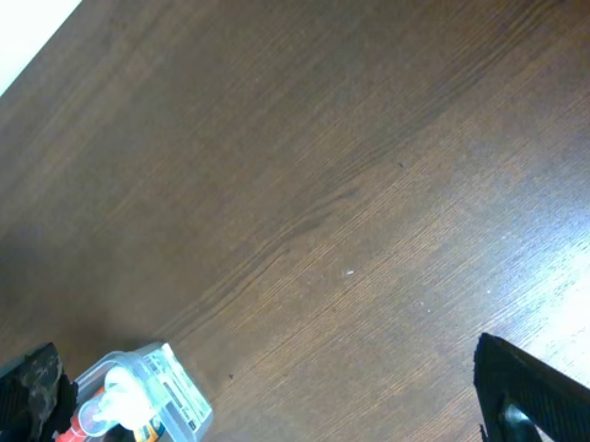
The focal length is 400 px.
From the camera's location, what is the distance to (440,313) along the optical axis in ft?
1.373

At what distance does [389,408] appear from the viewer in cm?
42.2

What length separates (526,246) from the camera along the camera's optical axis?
1.345 feet

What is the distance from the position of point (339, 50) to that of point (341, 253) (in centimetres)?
22.0

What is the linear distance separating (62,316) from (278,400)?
29.0cm

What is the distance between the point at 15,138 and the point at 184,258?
0.962 ft

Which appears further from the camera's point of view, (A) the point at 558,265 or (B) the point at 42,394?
(A) the point at 558,265

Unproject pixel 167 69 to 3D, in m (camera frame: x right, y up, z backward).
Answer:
(-0.154, 0.184, -0.467)

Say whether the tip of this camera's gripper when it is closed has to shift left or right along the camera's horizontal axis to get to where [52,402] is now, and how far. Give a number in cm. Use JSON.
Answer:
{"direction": "left", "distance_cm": 4.1}

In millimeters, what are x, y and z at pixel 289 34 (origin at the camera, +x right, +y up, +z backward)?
(-7, 209, -448)

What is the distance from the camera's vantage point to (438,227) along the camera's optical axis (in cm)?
42.1

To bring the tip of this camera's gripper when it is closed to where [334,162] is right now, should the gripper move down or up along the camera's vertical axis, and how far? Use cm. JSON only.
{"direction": "up", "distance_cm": 9.7}

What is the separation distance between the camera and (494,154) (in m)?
0.416

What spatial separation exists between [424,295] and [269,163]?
0.700 ft

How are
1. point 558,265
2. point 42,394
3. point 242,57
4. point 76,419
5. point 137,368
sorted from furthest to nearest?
point 242,57 → point 558,265 → point 137,368 → point 76,419 → point 42,394

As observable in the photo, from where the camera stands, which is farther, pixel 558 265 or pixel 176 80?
pixel 176 80

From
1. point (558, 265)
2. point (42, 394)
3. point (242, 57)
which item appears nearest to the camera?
point (42, 394)

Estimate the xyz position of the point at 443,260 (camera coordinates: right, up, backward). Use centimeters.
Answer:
(14.8, -4.0, -42.0)

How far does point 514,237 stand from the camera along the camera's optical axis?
0.412 meters

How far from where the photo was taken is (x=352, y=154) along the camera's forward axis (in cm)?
43.5

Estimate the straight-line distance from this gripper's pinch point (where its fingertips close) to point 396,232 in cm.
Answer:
35.2

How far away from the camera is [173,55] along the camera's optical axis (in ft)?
1.530

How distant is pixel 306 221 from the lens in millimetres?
439

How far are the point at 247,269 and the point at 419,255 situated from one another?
7.18 inches

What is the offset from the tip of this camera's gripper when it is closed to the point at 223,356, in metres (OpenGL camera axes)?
(-0.072, -0.120, -0.353)

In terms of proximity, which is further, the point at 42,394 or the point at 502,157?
the point at 502,157

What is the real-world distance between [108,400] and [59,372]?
12.12 inches
